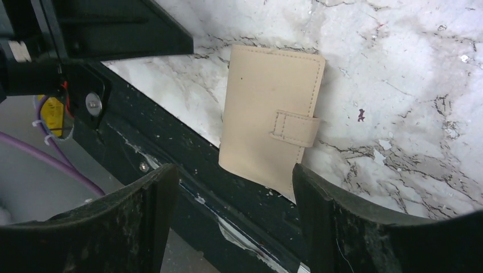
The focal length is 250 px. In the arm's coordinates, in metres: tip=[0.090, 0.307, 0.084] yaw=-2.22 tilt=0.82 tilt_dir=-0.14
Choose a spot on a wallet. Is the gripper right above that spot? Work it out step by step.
Wallet: pixel (270, 123)
Spot straight below the gripper: (266, 151)
Error right in the picture ≈ 0.004 m
Error up in the picture ≈ 0.022 m
Picture right, in the arm's axes = (cos(yaw), sin(yaw)) = (cos(-2.22), sin(-2.22)) = (-0.605, -0.797)
Picture up, in the arm's axes = (-sin(yaw), cos(yaw)) = (0.797, -0.605)
Move = error right × picture right + error up × picture up = 0.004 × (-0.605, -0.797) + 0.022 × (0.797, -0.605) = (0.015, -0.016) m
Goal = tip + move = (0.090, 0.307) + (0.015, -0.016) = (0.105, 0.291) m
Length of the move = √(0.015² + (-0.016)²) = 0.022 m
Lined up (within 0.02 m)? 0.022 ≥ 0.02, so no
